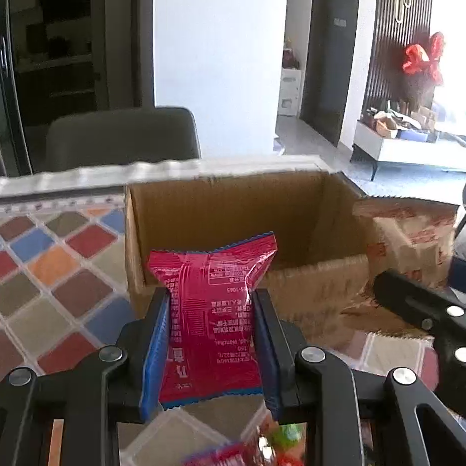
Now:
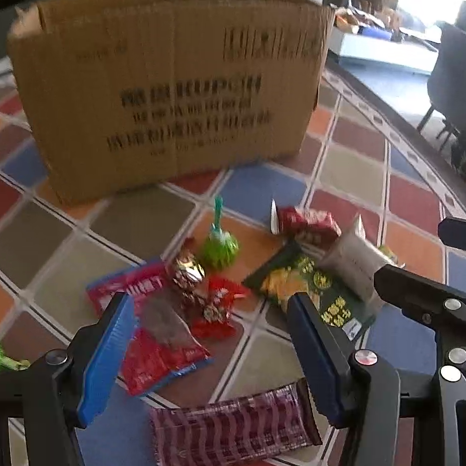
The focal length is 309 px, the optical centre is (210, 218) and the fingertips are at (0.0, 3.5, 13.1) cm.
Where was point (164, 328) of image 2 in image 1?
out of view
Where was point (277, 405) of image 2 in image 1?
out of view
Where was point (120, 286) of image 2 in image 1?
[210, 461]
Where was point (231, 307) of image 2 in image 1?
out of view
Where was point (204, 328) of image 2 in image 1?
out of view
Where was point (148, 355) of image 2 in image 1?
out of view
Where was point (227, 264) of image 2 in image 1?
[292, 445]
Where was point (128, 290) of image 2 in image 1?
[218, 465]
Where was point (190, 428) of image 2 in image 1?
out of view
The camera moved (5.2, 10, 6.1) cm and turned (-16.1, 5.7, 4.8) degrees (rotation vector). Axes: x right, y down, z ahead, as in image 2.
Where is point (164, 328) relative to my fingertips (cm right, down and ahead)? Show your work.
Same point in image 1: out of view, so can't triangulate
Estimated depth ≈ 17.2 cm
Right of the camera ≈ -2.7 cm
Down from the camera ≈ 6.5 cm
Offset = (right, down, depth) − fingertips = (-2.7, 6.5, 17.2) − (0.0, 3.5, 13.1) = (-2.7, 3.0, 4.1) cm
Between the fingers? no
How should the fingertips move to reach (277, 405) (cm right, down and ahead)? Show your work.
Same point in image 1: out of view, so can't triangulate
Estimated depth ≈ 15.1 cm
Right of the camera ≈ 3.9 cm
Down from the camera ≈ 10.7 cm
Offset = (right, down, depth) − fingertips = (3.9, 10.7, 15.1) − (0.0, 3.5, 13.1) = (3.9, 7.2, 2.0) cm
Between the fingers? no
